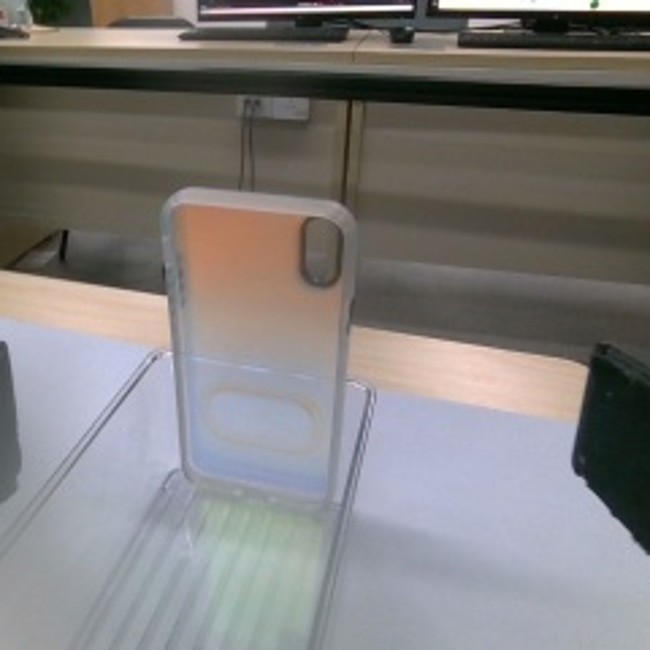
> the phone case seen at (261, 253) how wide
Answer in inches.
approx. 2.9 inches
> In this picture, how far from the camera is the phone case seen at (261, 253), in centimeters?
approx. 22.0 centimeters
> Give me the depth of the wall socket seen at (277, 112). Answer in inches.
approx. 54.4 inches
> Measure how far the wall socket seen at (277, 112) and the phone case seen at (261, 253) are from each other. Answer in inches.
approx. 49.4 inches
